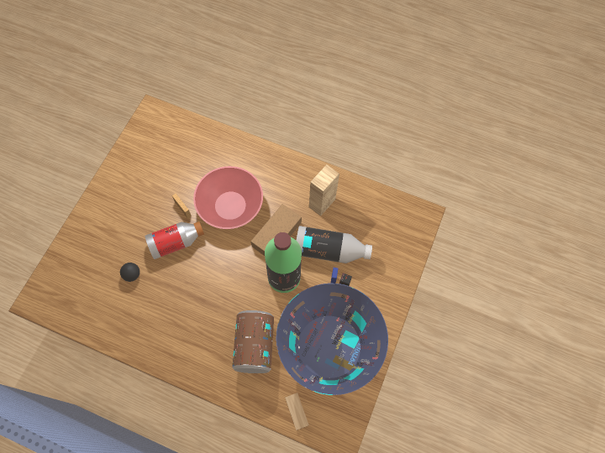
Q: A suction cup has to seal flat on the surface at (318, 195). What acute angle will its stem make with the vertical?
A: Around 90 deg.
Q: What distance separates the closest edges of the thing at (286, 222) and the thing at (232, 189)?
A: Around 3 centimeters.
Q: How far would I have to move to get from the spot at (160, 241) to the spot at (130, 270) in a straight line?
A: Around 8 centimeters.
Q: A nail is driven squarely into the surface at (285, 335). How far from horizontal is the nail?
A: Around 24 deg.
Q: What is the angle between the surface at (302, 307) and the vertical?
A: Around 24 deg.
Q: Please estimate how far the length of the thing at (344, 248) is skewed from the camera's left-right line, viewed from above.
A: Around 10 deg.
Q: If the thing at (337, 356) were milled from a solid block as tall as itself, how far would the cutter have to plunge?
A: Around 9 centimeters.
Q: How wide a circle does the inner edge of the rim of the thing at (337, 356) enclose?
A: Around 21 centimeters.
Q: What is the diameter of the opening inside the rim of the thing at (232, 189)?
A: Around 14 centimeters.
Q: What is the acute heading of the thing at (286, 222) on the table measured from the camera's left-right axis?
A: Around 53 deg.
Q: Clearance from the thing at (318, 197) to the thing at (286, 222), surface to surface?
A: Around 4 centimeters.
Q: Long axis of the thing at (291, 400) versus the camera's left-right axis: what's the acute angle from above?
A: Around 70 deg.
